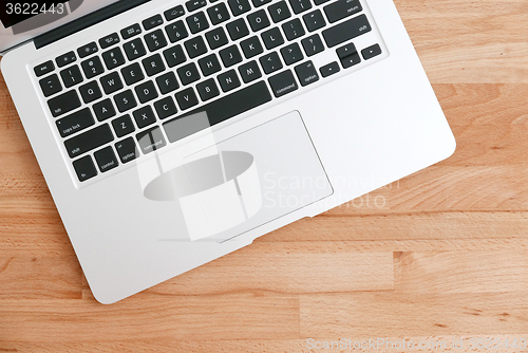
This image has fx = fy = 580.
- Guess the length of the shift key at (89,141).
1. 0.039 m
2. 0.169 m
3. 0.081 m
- 1
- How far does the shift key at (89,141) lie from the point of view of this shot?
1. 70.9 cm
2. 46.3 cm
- 2
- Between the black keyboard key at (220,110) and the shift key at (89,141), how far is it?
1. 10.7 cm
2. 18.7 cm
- 1
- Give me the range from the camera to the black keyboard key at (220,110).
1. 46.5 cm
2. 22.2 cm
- 1
